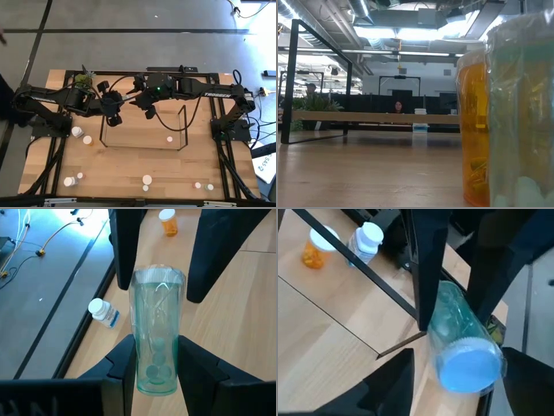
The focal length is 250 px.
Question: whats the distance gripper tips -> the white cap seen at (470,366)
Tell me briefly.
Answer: 7 mm from the fingertips.

